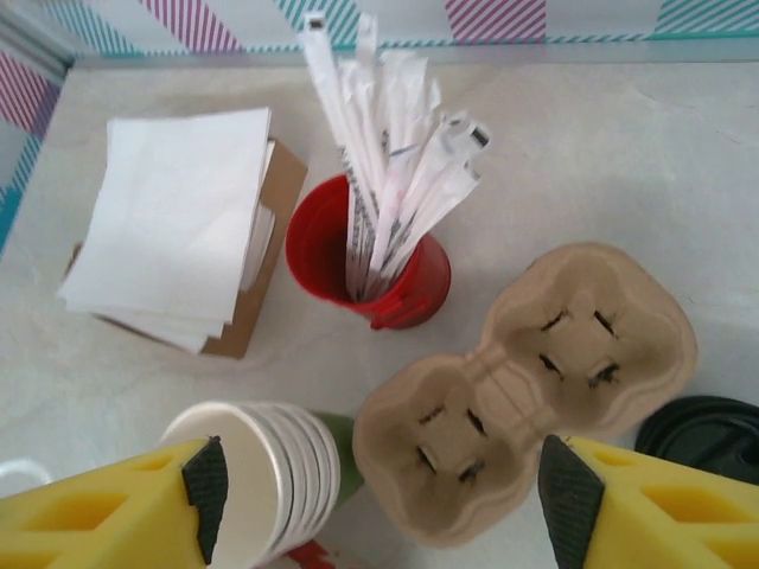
After a 0.068 metres push forward along its pointing axis, is the end effector still shy of the two-pocket pulp carrier at x=522, y=379?
Answer: Yes
How far left or right should I steer the arm to line up with the black lid at x=707, y=427?
Answer: I'd say 0.192 metres to the right.
what sideways move puts the gripper in line with the two-pocket pulp carrier at x=522, y=379?
Answer: 0.087 metres to the right to line up with the two-pocket pulp carrier at x=522, y=379.
If I'm looking through this camera, how far away is the black lid at x=707, y=427?
Answer: The camera is 0.269 metres from the black lid at x=707, y=427.
